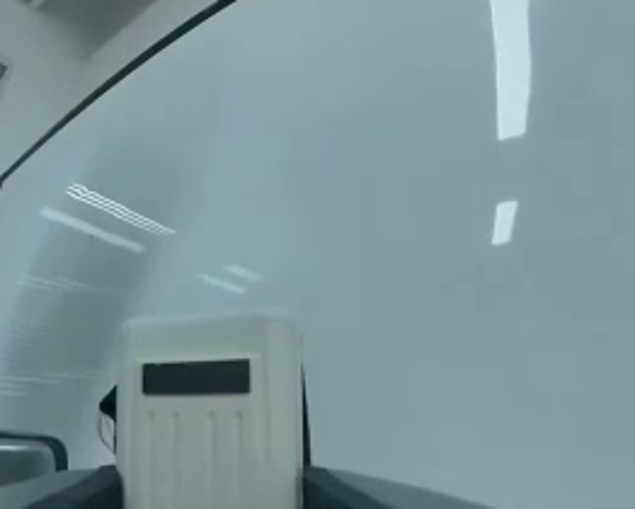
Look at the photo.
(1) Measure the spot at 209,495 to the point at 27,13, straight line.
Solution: They're about 72.4 in apart.
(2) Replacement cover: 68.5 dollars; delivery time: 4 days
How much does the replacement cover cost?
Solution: 68.5 dollars
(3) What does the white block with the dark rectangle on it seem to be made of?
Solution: Hard plastic
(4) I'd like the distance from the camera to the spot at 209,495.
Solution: Approximately 3.2 in.
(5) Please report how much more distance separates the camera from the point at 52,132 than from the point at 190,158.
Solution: 8.2 in farther.
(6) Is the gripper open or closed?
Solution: It isn't possible to tell, because its jaws can't be clearly seen in this view.
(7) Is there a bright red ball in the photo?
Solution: No, there isn't.
